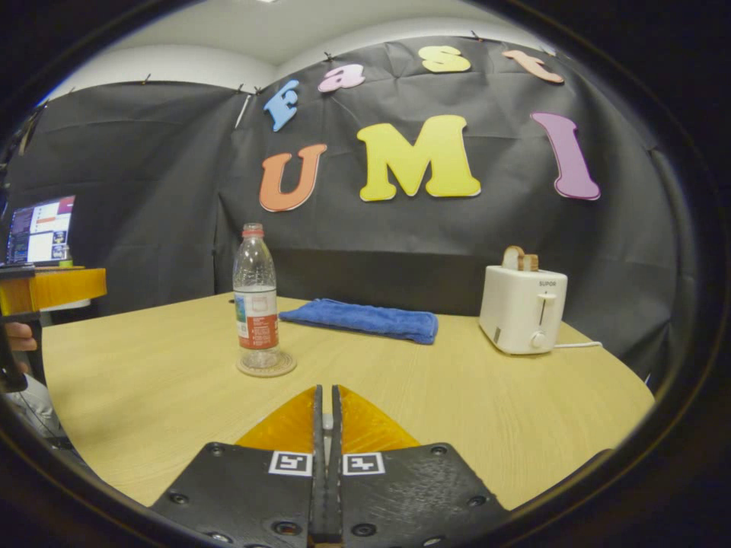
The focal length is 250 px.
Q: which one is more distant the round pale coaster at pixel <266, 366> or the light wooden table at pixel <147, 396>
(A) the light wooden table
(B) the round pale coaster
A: (B)
